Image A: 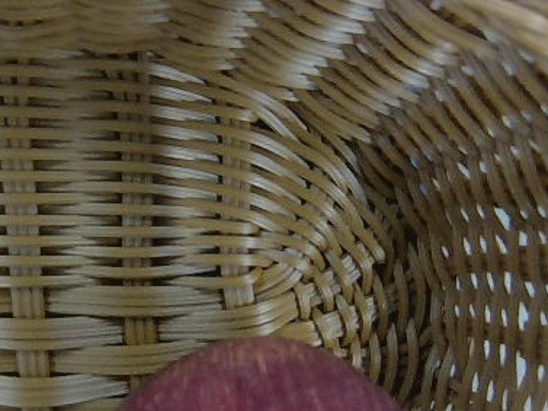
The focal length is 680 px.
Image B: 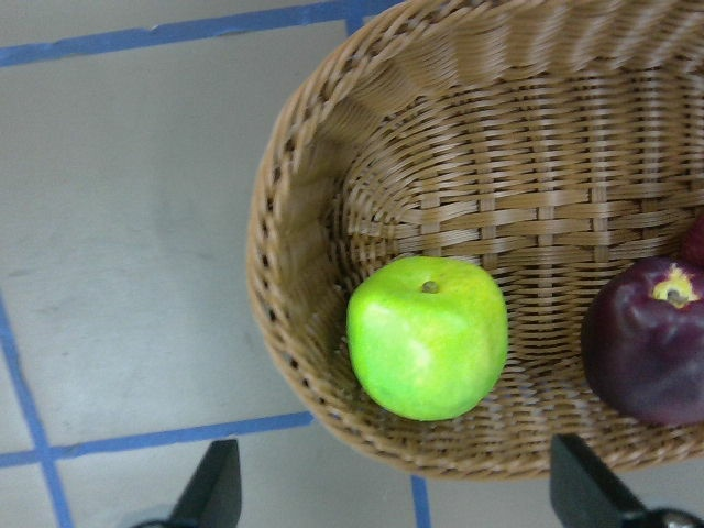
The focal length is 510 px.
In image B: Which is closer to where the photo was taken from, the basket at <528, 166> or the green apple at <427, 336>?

green apple

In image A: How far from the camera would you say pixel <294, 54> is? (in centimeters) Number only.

17.2

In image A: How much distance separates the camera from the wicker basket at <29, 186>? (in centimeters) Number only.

17.7

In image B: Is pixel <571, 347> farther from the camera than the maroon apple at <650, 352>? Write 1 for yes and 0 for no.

1

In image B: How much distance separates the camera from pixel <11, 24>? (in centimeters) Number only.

27.0

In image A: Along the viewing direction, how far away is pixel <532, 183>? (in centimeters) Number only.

16.8

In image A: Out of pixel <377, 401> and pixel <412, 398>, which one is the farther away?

pixel <412, 398>

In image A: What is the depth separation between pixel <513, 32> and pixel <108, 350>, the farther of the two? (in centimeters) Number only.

4.7

